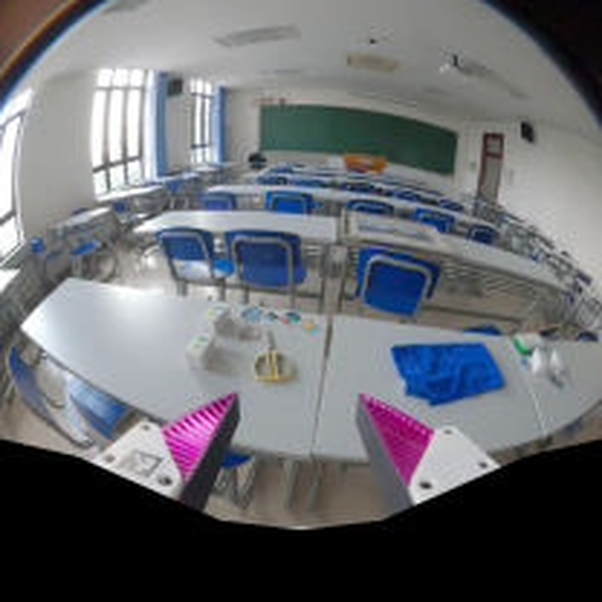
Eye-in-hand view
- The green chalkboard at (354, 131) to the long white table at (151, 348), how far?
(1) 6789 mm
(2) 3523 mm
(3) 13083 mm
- 1
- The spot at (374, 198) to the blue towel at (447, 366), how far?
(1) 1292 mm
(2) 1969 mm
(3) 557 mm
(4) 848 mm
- 2
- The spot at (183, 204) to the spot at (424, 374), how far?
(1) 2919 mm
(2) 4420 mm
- 2
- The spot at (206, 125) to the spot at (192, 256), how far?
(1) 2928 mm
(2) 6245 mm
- 2
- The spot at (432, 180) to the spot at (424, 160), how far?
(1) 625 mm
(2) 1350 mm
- 1
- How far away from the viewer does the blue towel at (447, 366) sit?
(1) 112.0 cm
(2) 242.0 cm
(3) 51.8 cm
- 3
